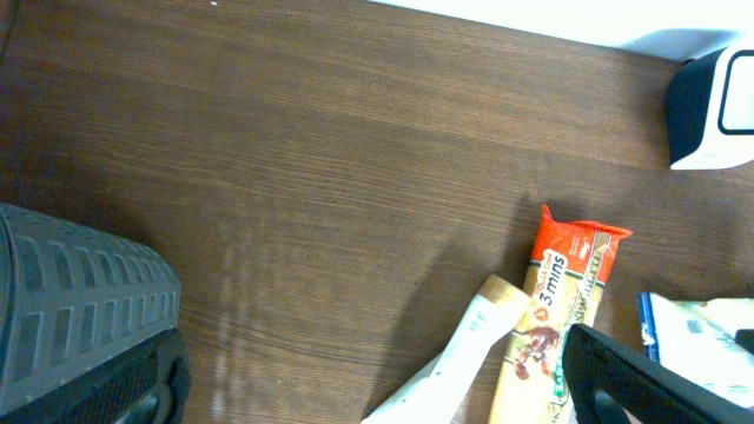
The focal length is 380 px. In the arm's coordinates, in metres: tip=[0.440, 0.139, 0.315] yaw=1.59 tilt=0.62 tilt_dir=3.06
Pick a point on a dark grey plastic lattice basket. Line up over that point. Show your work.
Dark grey plastic lattice basket: at (90, 286)
Where the gripper would land: (354, 290)
Gap right in the image ~ -0.169 m
Gap up in the image ~ 0.007 m
Image right, in the arm's axes = (cos(yaw), sin(yaw)) = (cos(1.59), sin(1.59)) = (-0.019, 1.000)
Image up, in the arm's axes = (-sin(yaw), cos(yaw)) = (-1.000, -0.019)
Move = gap right * image right + gap up * image up = -0.169 * (-0.019, 1.000) + 0.007 * (-1.000, -0.019) = (-0.004, -0.169) m
New position = tip + move = (0.440, 0.139) + (-0.004, -0.169) = (0.436, -0.030) m
Length of the move = sqrt((-0.004)**2 + (-0.169)**2) = 0.169 m
Lined up before moving (within 0.02 m)? 0.169 >= 0.02, so no
